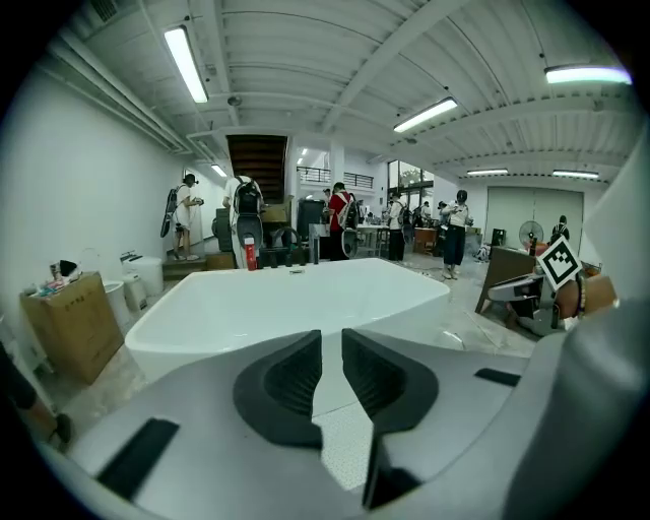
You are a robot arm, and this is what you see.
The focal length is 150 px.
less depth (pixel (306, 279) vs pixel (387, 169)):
pixel (306, 279)
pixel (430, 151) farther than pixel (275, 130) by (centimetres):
76
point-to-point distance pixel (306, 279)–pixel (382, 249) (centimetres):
323
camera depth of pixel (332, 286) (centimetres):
106
